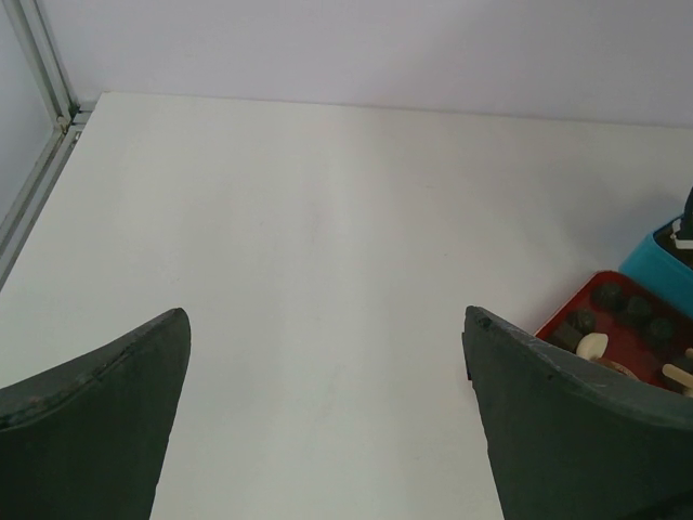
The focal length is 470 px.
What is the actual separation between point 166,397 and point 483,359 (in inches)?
3.45

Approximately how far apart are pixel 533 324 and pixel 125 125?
54.7 cm

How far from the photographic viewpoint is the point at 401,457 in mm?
369

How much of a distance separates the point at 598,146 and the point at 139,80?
660mm

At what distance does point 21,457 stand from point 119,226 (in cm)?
46.7

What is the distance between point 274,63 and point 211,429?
0.48 m

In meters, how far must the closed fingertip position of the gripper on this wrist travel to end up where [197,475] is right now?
0.26

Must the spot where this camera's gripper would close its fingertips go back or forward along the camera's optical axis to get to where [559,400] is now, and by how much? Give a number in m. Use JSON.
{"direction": "back", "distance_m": 0.061}

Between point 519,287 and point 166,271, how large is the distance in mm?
365

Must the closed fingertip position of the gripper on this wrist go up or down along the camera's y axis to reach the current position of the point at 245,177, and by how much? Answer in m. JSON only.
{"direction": "up", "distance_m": 0.118}

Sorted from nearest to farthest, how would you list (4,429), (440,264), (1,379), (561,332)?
(4,429)
(1,379)
(561,332)
(440,264)

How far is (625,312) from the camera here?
1.585 ft

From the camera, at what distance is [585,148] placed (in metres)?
0.68

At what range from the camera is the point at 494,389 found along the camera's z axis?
0.400 feet

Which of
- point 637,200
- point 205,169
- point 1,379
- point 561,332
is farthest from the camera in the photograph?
point 637,200

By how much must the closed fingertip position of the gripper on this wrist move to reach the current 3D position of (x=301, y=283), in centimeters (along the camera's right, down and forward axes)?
(-3.9, 0.5, 31.7)

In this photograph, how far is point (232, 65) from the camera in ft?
2.04

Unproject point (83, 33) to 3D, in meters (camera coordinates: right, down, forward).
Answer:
(-0.333, -0.287, 0.573)

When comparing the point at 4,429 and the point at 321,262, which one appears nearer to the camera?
the point at 4,429

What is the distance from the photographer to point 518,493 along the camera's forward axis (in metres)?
0.11

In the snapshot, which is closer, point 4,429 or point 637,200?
point 4,429

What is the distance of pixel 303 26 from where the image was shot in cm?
59.2

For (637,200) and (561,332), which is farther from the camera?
(637,200)

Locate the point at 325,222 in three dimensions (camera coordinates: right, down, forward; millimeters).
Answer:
(-24, -42, 524)

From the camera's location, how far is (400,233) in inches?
20.79

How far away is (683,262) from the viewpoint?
0.49 m

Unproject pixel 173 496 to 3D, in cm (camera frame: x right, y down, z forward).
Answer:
(-12.5, 17.2, 33.0)
